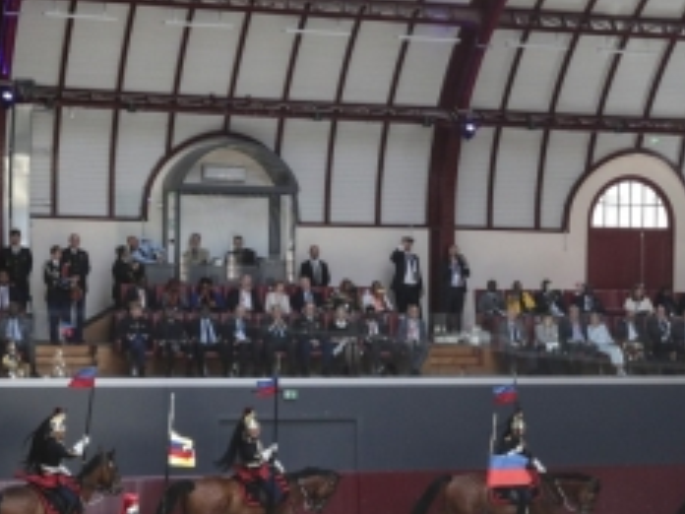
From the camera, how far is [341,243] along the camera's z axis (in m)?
37.6

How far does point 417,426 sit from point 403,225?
1301 cm

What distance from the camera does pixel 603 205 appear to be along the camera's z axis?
3978 centimetres

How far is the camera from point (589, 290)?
36481 millimetres

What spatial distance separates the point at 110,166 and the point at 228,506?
15.6 m

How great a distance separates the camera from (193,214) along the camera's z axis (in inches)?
1442

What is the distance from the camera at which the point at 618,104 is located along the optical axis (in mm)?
38982

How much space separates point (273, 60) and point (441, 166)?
14.0ft

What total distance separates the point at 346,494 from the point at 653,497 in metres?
4.72

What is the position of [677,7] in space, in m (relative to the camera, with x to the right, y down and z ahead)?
(6.91, -5.16, 37.13)

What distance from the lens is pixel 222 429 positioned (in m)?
24.7

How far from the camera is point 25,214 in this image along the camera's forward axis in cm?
3524

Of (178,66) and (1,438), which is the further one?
(178,66)

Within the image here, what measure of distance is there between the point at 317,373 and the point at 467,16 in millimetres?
12077

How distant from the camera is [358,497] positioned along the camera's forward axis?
2507cm

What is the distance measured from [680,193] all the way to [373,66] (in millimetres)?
8101

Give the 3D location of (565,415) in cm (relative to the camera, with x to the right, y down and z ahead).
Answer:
(323, 229, 2594)

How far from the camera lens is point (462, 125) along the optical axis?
36.7 metres

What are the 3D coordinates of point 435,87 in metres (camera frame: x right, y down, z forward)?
(1.91, -3.47, 37.21)
